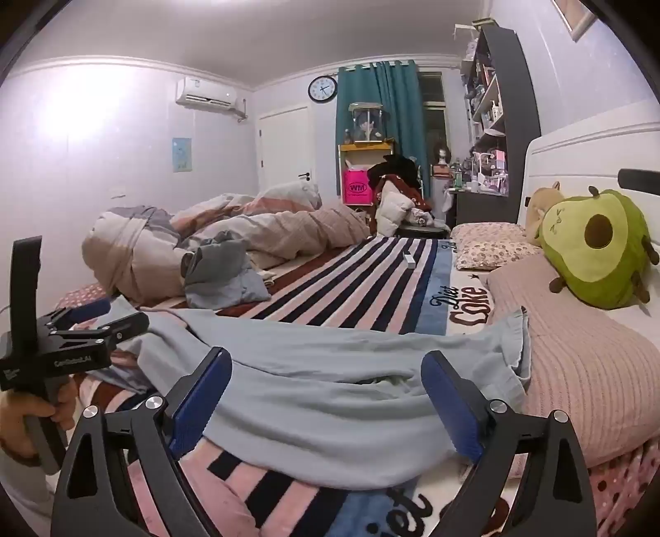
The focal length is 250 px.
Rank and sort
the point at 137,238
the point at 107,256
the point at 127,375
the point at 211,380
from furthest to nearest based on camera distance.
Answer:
the point at 137,238
the point at 107,256
the point at 127,375
the point at 211,380

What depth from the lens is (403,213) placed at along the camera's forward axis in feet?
6.242

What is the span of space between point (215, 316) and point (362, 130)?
2.778 metres

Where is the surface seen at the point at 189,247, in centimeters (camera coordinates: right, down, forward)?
(-47.2, -12.0, 80.1)

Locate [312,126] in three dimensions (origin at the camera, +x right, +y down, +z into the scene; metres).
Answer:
(-0.152, -2.064, 2.945)

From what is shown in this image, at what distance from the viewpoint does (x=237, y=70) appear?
7.714ft

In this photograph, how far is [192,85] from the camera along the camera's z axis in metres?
1.956

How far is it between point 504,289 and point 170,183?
2.922 m

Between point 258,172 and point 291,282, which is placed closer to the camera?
point 291,282

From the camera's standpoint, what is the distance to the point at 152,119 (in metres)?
1.789

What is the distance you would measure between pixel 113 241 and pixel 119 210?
179mm

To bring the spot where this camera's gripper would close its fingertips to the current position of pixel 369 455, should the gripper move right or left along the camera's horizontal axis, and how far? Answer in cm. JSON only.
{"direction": "right", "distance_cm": 5.1}

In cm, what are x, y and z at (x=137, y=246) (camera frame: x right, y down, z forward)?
(-58.0, -10.8, 63.4)

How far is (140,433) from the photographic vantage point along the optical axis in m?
0.054

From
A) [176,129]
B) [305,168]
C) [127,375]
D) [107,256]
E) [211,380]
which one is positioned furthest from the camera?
[305,168]

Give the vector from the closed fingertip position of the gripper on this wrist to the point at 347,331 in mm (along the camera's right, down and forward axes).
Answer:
(46, 66, 384)

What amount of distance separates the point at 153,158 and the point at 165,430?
113.15 inches

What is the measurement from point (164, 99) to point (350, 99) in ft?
7.218

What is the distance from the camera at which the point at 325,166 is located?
309.4 centimetres

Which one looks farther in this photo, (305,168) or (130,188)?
(305,168)

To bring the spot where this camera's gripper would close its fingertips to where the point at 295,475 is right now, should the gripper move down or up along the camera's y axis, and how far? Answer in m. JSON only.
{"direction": "down", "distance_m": 0.174}

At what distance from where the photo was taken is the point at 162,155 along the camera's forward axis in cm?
205.1

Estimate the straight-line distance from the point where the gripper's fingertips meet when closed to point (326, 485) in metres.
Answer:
0.193

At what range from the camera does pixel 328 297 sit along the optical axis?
2.303ft

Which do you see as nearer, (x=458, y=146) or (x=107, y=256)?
(x=107, y=256)

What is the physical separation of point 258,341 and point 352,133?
9.509 ft

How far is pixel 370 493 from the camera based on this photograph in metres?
0.195
